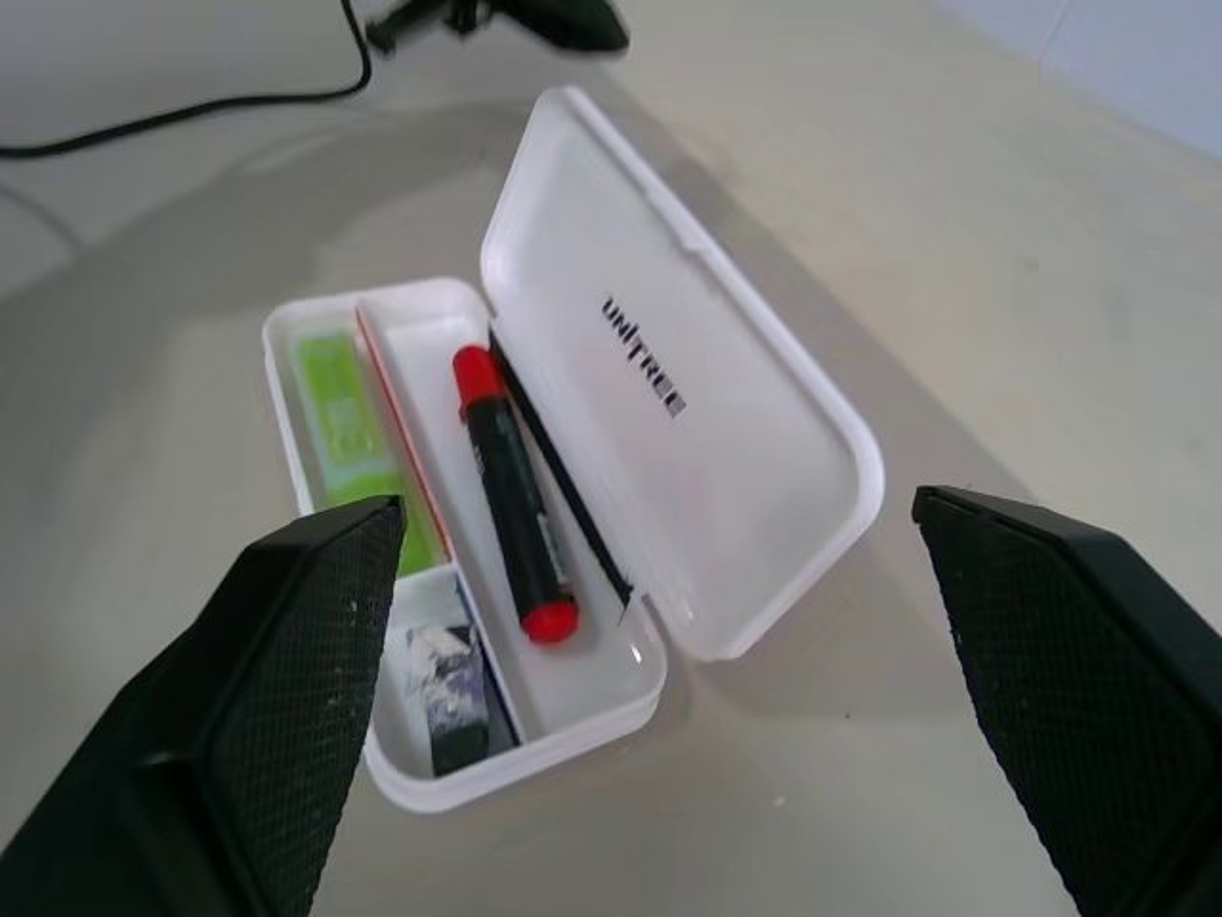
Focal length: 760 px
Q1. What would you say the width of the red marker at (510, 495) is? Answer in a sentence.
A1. In reality, the red marker at (510, 495) is 17 millimetres wide.

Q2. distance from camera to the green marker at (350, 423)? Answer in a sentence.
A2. The distance between the camera and the green marker at (350, 423) comes out to 262 millimetres.

